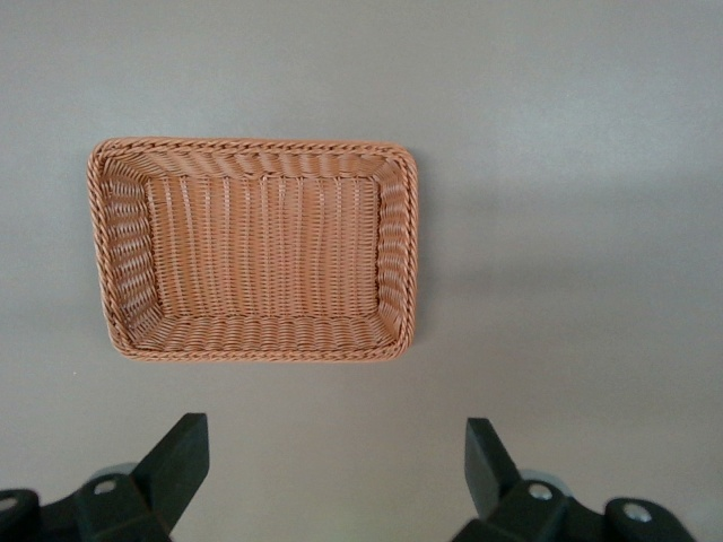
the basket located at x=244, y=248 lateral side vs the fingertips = Left
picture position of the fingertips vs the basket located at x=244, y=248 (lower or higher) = Lower
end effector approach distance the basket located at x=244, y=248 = 38 cm
